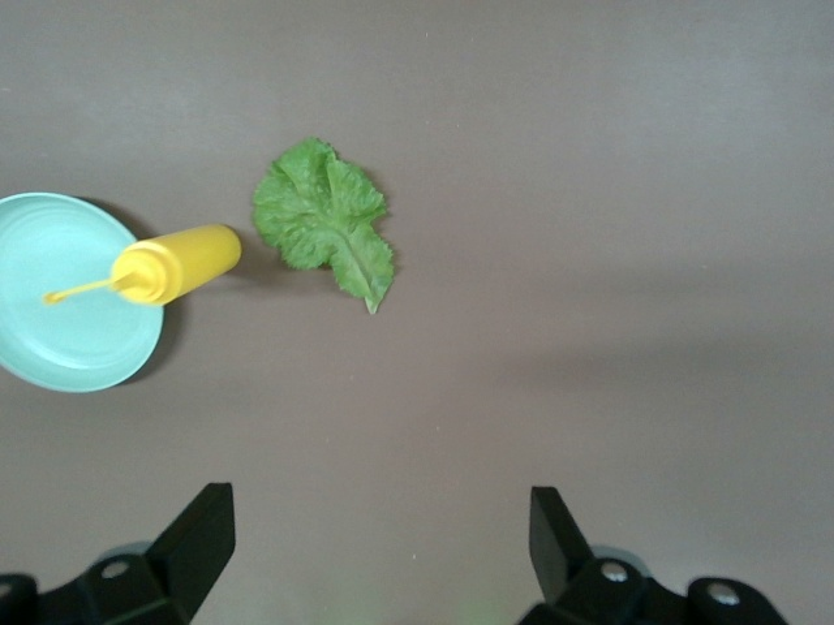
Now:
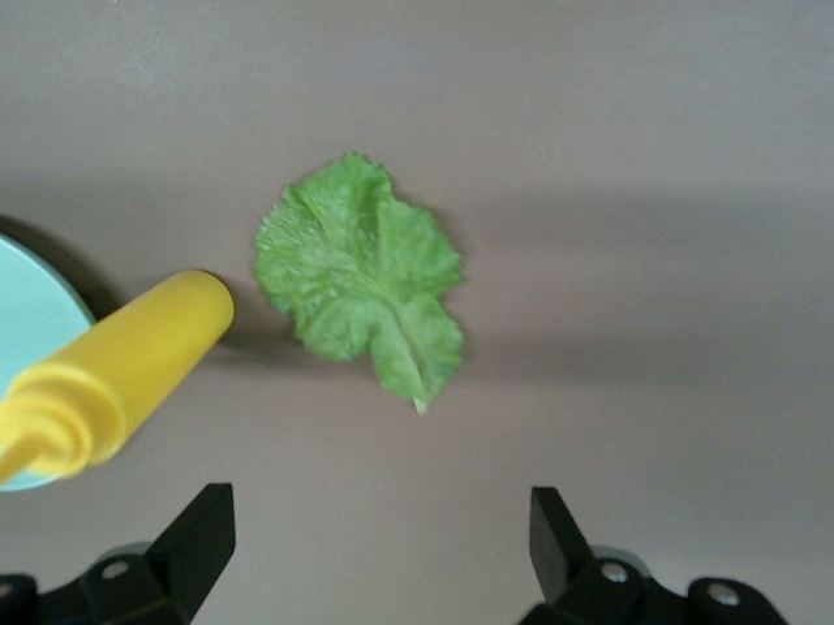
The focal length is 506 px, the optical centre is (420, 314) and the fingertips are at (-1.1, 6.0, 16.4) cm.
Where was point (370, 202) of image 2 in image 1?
[323, 167]
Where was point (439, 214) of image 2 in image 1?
[368, 171]
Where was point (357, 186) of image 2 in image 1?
[314, 157]
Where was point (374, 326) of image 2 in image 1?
[332, 247]
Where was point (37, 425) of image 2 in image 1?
[137, 267]
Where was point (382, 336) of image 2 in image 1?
[338, 253]
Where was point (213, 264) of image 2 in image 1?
[226, 219]
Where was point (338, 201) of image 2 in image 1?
[302, 166]
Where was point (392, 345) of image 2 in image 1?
[346, 260]
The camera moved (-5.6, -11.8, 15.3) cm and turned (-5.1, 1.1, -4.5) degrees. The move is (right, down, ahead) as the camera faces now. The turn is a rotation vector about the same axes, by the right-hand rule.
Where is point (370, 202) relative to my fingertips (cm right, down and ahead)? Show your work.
Same point in image 1: (323, 167)
Lens distortion: small
Corrected for the turn = (323, 167) rotated by (5.1, -1.1, 4.5) degrees = (324, 108)
Shift in y = 108 - 202 = -94 px
Pixels from centre = 108 - 314 = -206 px
Depth = (focal length · move down - pixels from centre · move ahead) / shift = (506 · (-11.8) - (-206) · 15.3) / (-94) = (-5970.8 - (-3151.8)) / (-94) = -2819 / (-94) = 30.0 cm
Right of the camera = (x - centre x) · depth / focal length = (370 - 420) · 30.0 / 506 = -3.0 cm
Down from the camera = (y - centre y) · depth / focal length = (202 - 314) · 30.0 / 506 = -6.6 cm
Offset = (right, down, depth) - fingertips = (-3.0, -6.6, 30.0) - (-1.1, 6.0, 16.4) = (-1.9, -12.6, 13.6) cm
Is that point where the fingertips would close? no
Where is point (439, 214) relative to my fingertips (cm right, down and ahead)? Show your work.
Same point in image 1: (368, 171)
Lens distortion: small
Corrected for the turn = (368, 171) rotated by (5.1, -1.1, 4.5) degrees = (370, 116)
Shift in y = 116 - 214 = -98 px
Pixels from centre = 116 - 314 = -198 px
Depth = (focal length · move down - pixels from centre · move ahead) / shift = (506 · (-11.8) - (-198) · 15.3) / (-98) = (-5970.8 - (-3029.4)) / (-98) = -2941.4 / (-98) = 30.0 cm
Right of the camera = (x - centre x) · depth / focal length = (439 - 420) · 30.0 / 506 = 1.1 cm
Down from the camera = (y - centre y) · depth / focal length = (214 - 314) · 30.0 / 506 = -5.9 cm
Offset = (right, down, depth) - fingertips = (1.1, -5.9, 30.0) - (-1.1, 6.0, 16.4) = (2.2, -11.9, 13.6) cm
Is that point where the fingertips would close? no
